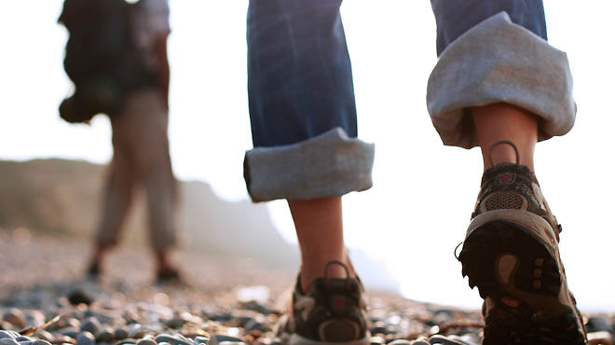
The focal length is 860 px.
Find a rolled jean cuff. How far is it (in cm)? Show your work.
Pixel: (499, 81)
Edges: (427, 87), (570, 74)
Span in the image = sqrt((570 - 427)**2 + (87 - 74)**2) = 144 px
True span ~ 20.6 cm
Depth = focal length * true span / span in the image = 860 * 20.6 / 144 = 123.0 cm
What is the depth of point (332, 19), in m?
1.39
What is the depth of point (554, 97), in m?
1.23
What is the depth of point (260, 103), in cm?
139.1
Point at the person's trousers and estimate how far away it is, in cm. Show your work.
Pixel: (141, 171)
Edges: (143, 90), (152, 245)
Span in the image = sqrt((152 - 143)**2 + (245 - 90)**2) = 155 px
True span ~ 64.7 cm
Depth = focal length * true span / span in the image = 860 * 64.7 / 155 = 359.0 cm
